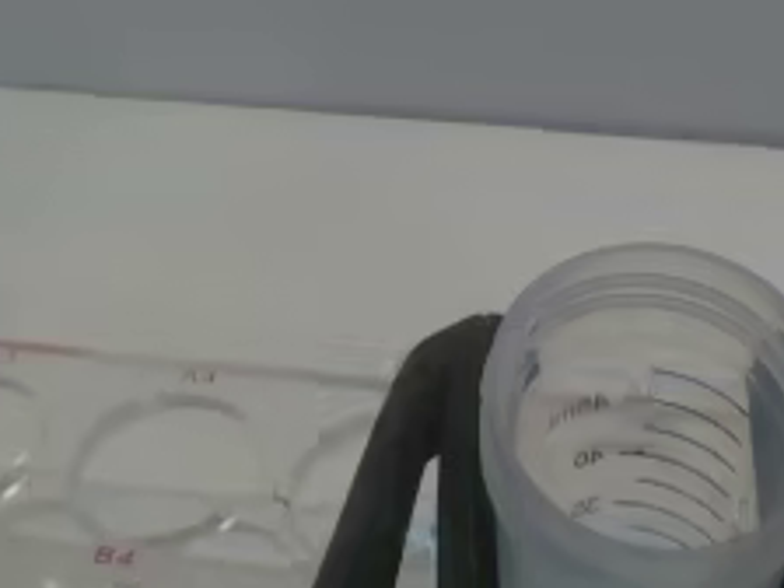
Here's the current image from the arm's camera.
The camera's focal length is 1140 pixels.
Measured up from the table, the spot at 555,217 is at 0.0 cm.
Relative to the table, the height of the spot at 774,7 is 4.5 cm.
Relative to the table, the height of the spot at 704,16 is 4.1 cm.
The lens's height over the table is 20.8 cm.
